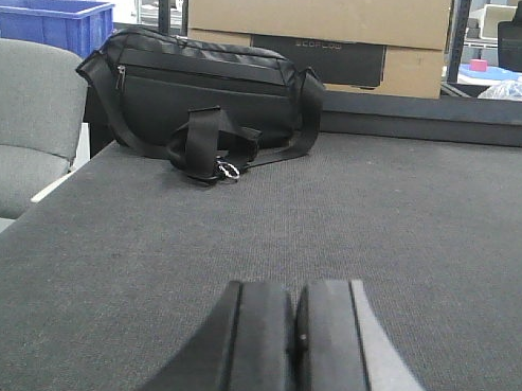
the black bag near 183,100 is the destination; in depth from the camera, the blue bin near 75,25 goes closer
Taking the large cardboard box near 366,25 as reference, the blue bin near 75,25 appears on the left side in the photo.
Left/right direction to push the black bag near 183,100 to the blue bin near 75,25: left.
